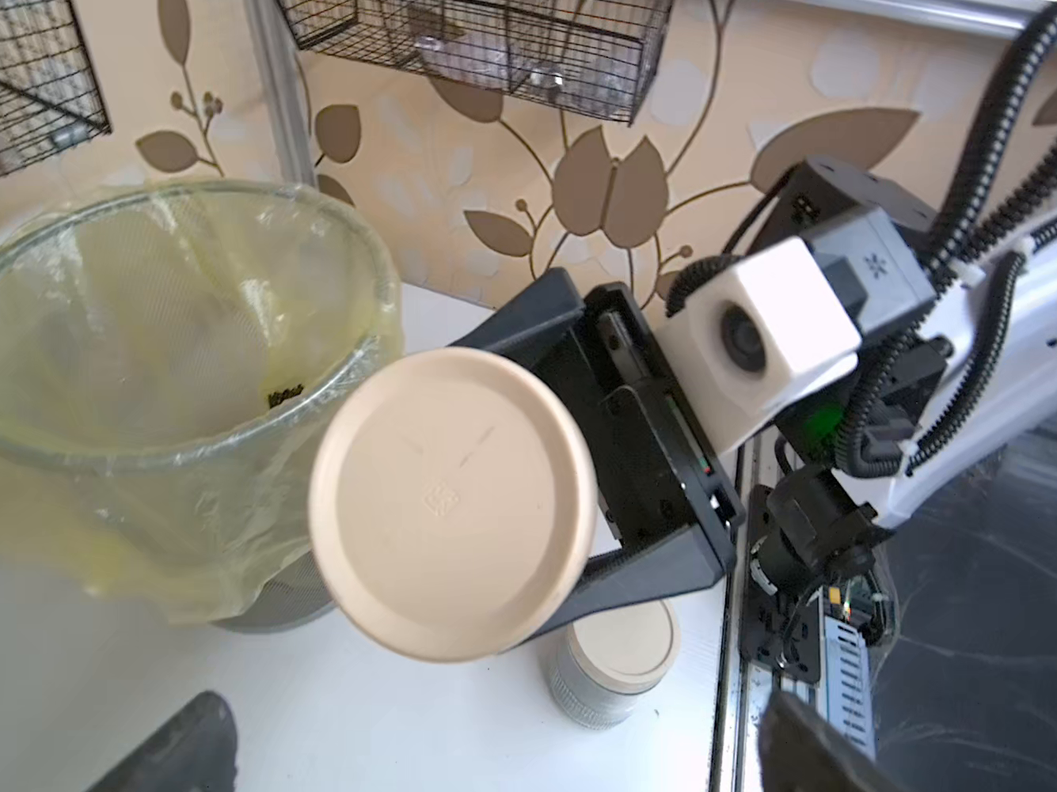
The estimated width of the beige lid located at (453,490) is 8.0 centimeters.
